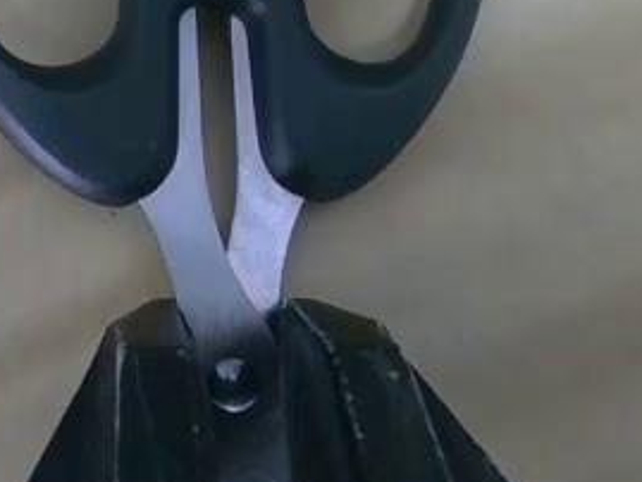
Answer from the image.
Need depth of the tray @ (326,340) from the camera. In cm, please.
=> Tray not found
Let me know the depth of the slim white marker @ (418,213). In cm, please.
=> Not in this picture
